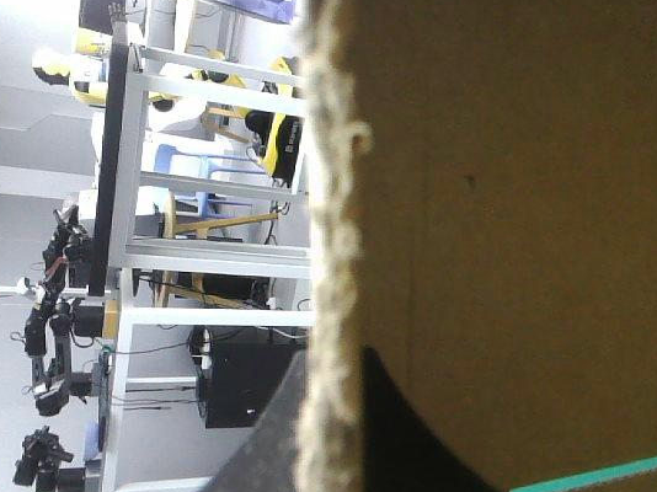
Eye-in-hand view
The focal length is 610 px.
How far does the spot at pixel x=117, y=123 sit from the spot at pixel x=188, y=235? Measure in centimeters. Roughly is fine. 181 centimeters
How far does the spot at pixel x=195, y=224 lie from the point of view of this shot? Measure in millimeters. 3422 millimeters
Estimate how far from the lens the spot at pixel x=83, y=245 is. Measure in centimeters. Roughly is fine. 215 centimeters
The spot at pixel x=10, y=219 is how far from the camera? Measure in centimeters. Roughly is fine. 435 centimeters
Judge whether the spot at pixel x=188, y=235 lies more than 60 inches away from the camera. yes
